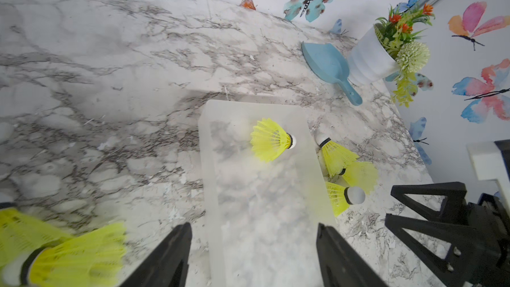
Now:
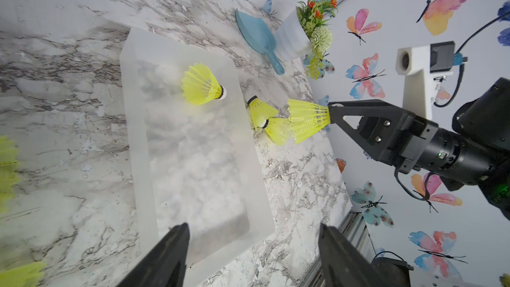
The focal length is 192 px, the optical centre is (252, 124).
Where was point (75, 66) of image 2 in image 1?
[165, 139]
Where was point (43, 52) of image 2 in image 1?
[144, 132]
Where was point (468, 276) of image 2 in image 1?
out of view
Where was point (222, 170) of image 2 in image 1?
[294, 231]
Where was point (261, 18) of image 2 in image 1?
[330, 42]
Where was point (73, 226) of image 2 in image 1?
out of view
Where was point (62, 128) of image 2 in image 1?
[155, 200]
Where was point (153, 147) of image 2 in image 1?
[225, 210]
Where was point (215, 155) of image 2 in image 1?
[286, 213]
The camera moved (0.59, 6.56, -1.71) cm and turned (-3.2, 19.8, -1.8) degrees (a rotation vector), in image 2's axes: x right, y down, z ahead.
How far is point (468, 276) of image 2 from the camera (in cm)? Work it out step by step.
Match in image 1: out of view, so can't triangulate
Estimated depth ≈ 54.2 cm
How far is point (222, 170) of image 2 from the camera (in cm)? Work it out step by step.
Match in image 1: (294, 231)
Lens distortion: small, but non-square pixels can throw off triangulation
Estimated depth ≈ 32.8 cm
